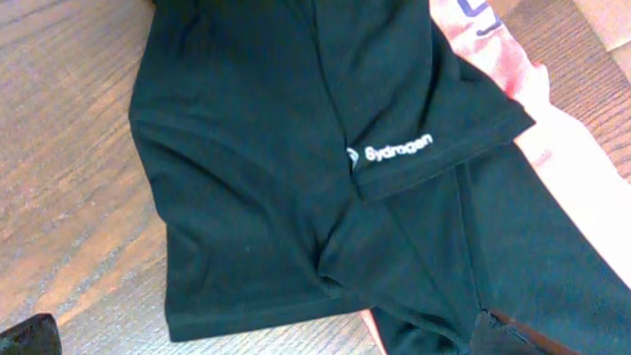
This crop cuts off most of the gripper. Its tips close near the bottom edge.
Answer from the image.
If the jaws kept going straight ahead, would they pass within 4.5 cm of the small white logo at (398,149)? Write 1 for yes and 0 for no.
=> 0
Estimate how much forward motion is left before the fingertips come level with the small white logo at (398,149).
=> 21.8 cm from the fingertips.
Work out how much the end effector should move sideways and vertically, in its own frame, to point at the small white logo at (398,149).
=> Shift 9.7 cm to the right and 2.6 cm down.
